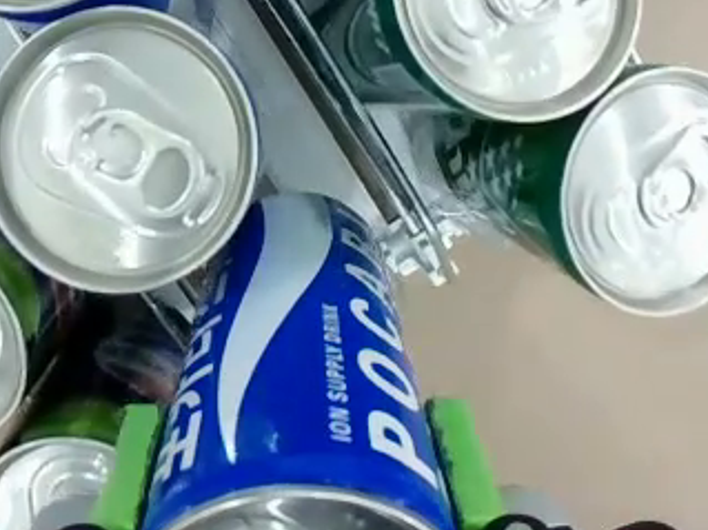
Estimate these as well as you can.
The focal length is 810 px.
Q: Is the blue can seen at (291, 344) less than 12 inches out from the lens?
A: yes
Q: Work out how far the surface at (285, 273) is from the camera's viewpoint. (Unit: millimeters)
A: 159 millimeters
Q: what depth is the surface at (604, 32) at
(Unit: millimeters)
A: 148 millimeters
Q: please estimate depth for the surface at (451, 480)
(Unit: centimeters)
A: 12.4 centimeters
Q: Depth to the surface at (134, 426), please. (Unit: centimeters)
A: 13.5 centimeters
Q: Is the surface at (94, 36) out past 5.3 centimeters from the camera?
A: yes
